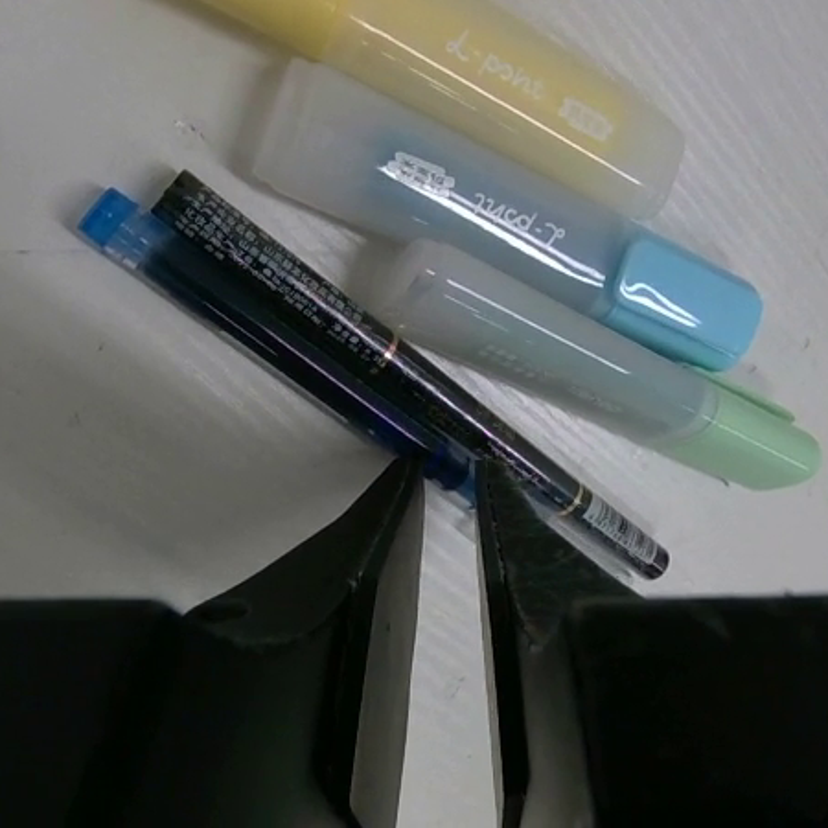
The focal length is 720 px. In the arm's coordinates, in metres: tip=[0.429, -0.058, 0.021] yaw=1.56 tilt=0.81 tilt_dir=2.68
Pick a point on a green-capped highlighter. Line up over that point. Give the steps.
Green-capped highlighter: pixel (446, 302)
Going straight down, the gripper lands at: (446, 475)
Gap right in the image ≈ -0.003 m
Gap up in the image ≈ 0.036 m
Image right, in the arm's axes = (cos(yaw), sin(yaw)) = (cos(1.56), sin(1.56)) = (0.011, 1.000)
Image up, in the arm's axes = (-sin(yaw), cos(yaw)) = (-1.000, 0.011)
Move = gap right · image right + gap up · image up = -0.003 · (0.011, 1.000) + 0.036 · (-1.000, 0.011) = (-0.036, -0.003) m
Goal = tip + move = (0.429, -0.058) + (-0.036, -0.003) = (0.393, -0.061) m
Distance to move = √((-0.036)² + (-0.003)²) = 0.036 m
Lined up before moving (within 0.02 m)? 0.036 ≥ 0.02, so no
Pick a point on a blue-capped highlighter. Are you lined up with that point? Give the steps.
Blue-capped highlighter: pixel (348, 151)
Going straight down, the gripper lands at: (446, 475)
Gap right in the image ≈ -0.020 m
Gap up in the image ≈ 0.062 m
Image right, in the arm's axes = (cos(yaw), sin(yaw)) = (cos(1.56), sin(1.56)) = (0.011, 1.000)
Image up, in the arm's axes = (-sin(yaw), cos(yaw)) = (-1.000, 0.011)
Move = gap right · image right + gap up · image up = -0.020 · (0.011, 1.000) + 0.062 · (-1.000, 0.011) = (-0.062, -0.019) m
Goal = tip + move = (0.429, -0.058) + (-0.062, -0.019) = (0.367, -0.077) m
Distance to move = √((-0.062)² + (-0.019)²) = 0.065 m
Lined up (within 0.02 m)? 0.065 ≥ 0.02, so no
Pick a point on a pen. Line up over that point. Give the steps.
Pen: pixel (304, 302)
Going straight down, the gripper lands at: (446, 475)
Gap right in the image ≈ -0.027 m
Gap up in the image ≈ 0.036 m
Image right, in the arm's axes = (cos(yaw), sin(yaw)) = (cos(1.56), sin(1.56)) = (0.011, 1.000)
Image up, in the arm's axes = (-sin(yaw), cos(yaw)) = (-1.000, 0.011)
Move = gap right · image right + gap up · image up = -0.027 · (0.011, 1.000) + 0.036 · (-1.000, 0.011) = (-0.036, -0.027) m
Goal = tip + move = (0.429, -0.058) + (-0.036, -0.027) = (0.393, -0.085) m
Distance to move = √((-0.036)² + (-0.027)²) = 0.045 m
Lined up before moving (within 0.02 m)? 0.045 ≥ 0.02, so no
